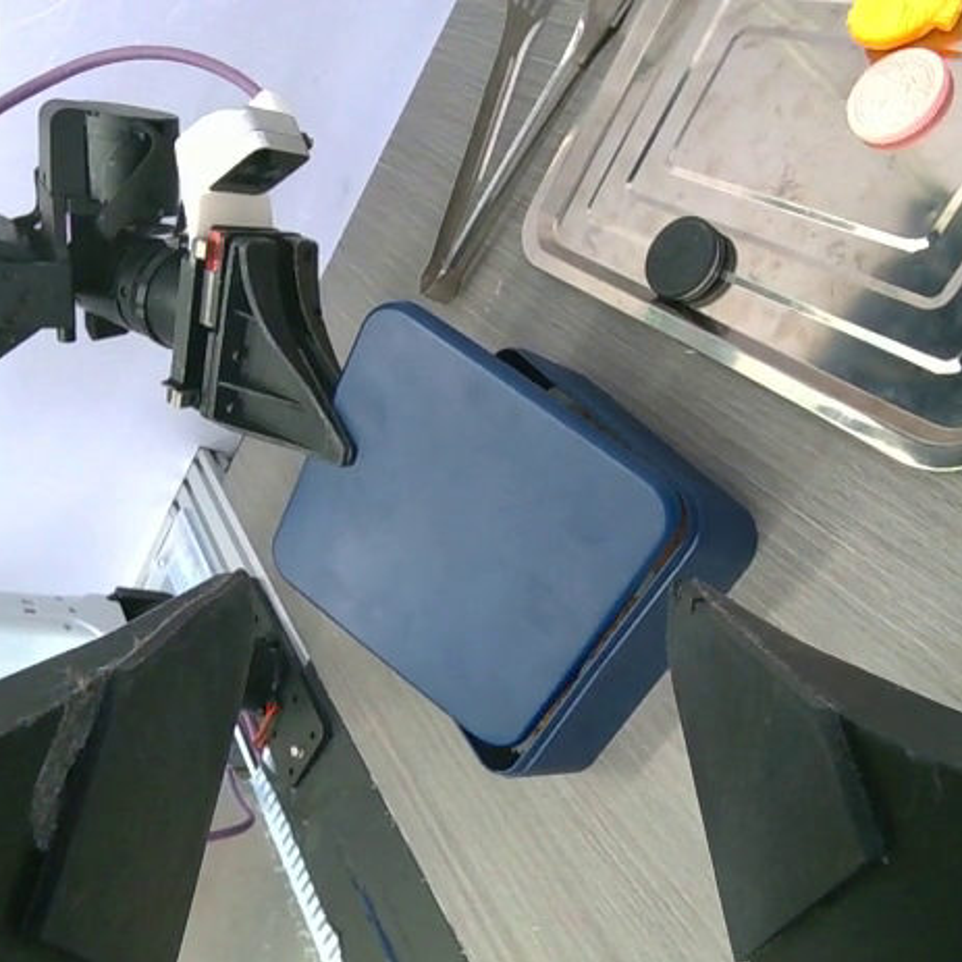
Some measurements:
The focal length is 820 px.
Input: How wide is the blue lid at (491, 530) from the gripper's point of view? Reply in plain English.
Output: In reality, the blue lid at (491, 530) is 15.1cm wide.
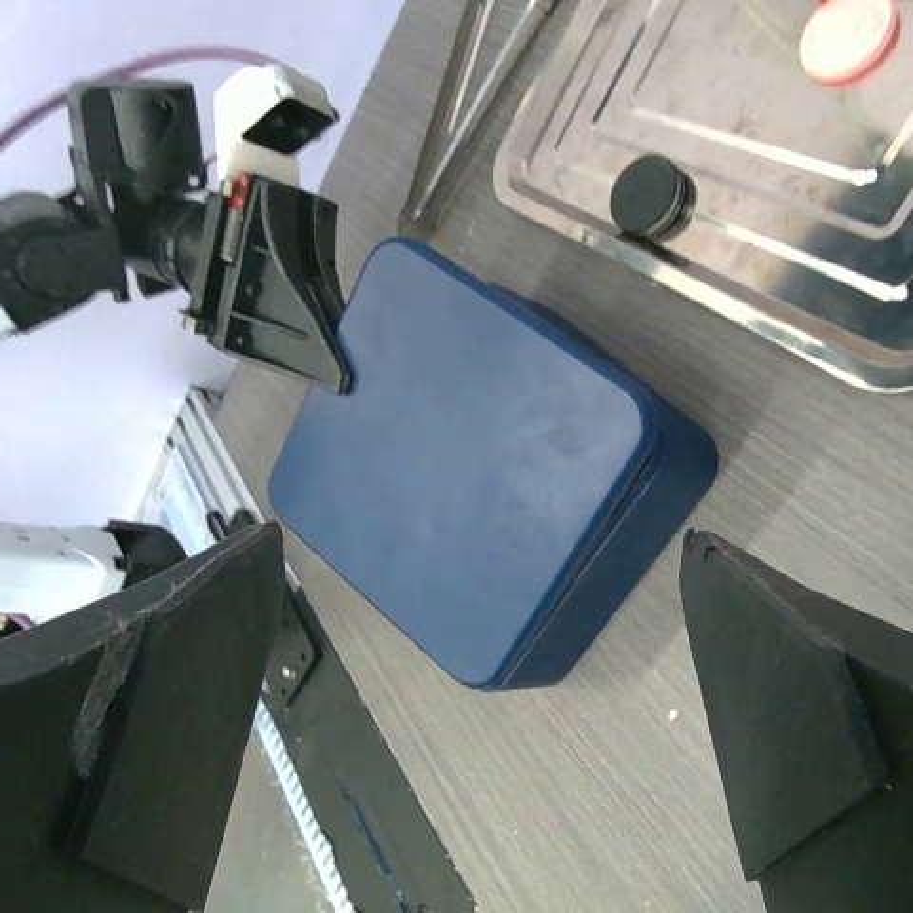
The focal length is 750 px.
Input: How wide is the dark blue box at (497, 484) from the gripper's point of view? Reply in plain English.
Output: In reality, the dark blue box at (497, 484) is 18.7cm wide.
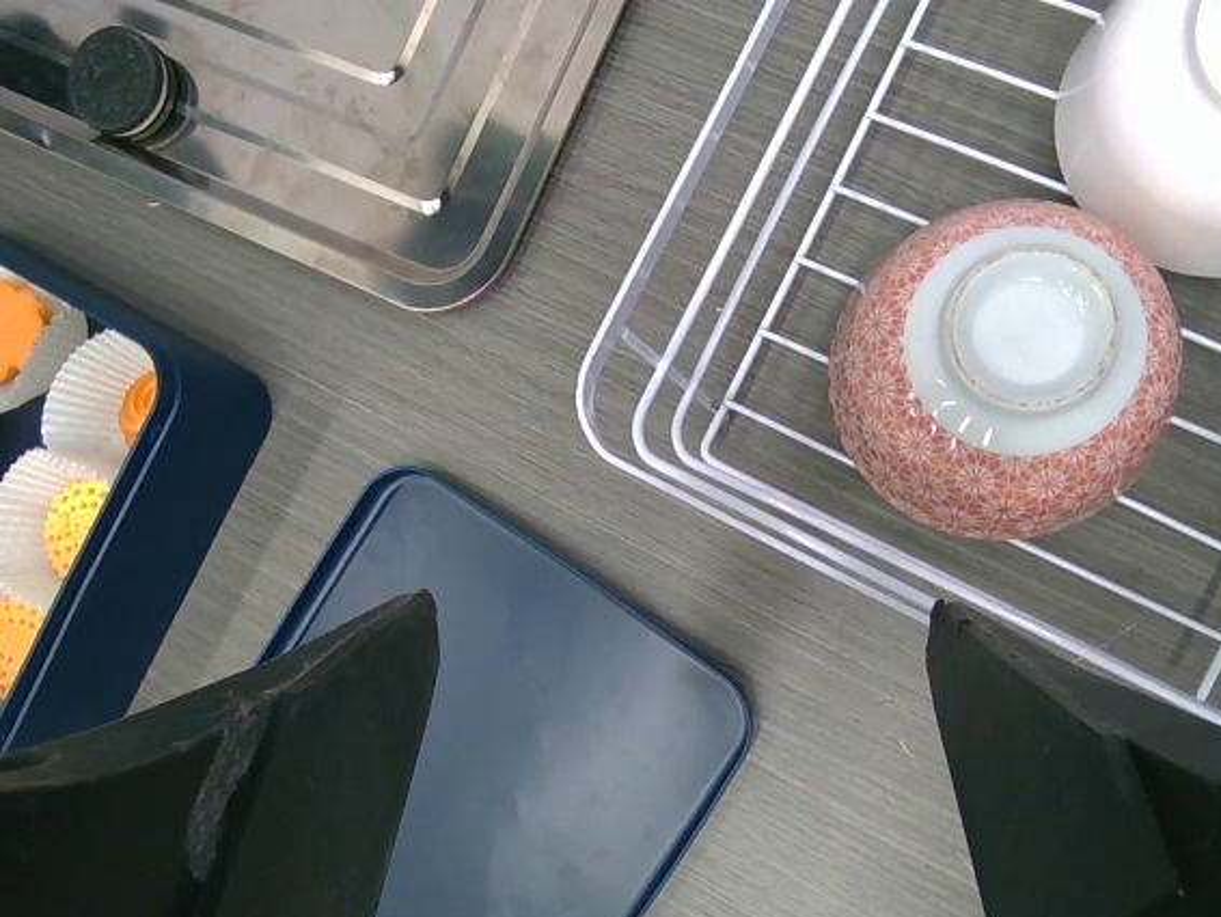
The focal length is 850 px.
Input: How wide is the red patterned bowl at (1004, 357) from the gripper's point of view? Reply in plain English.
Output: In reality, the red patterned bowl at (1004, 357) is 10.5cm wide.
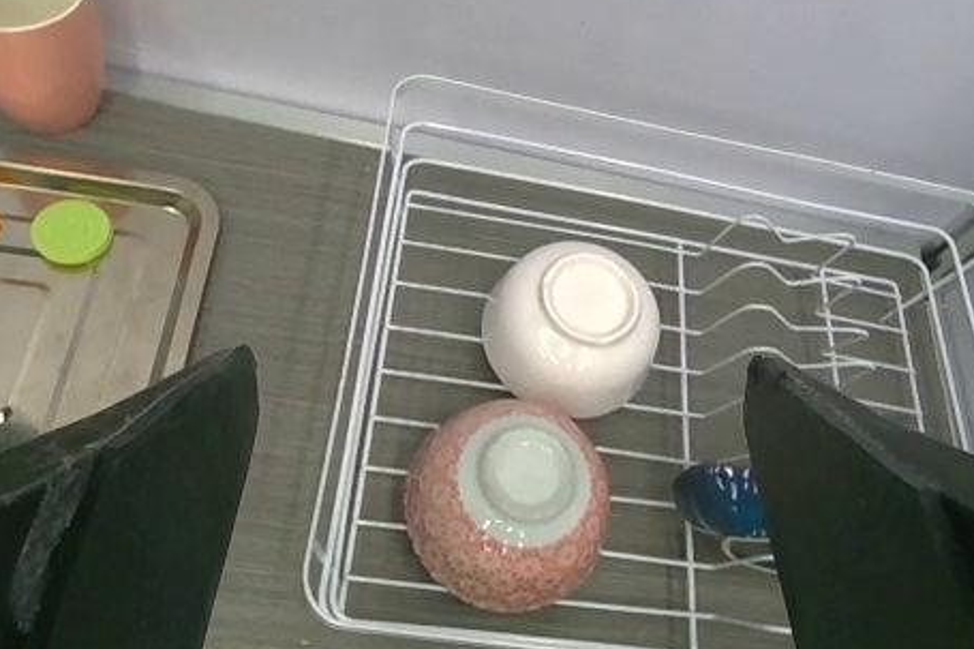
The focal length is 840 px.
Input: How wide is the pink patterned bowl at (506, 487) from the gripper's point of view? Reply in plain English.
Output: In reality, the pink patterned bowl at (506, 487) is 10.4cm wide.
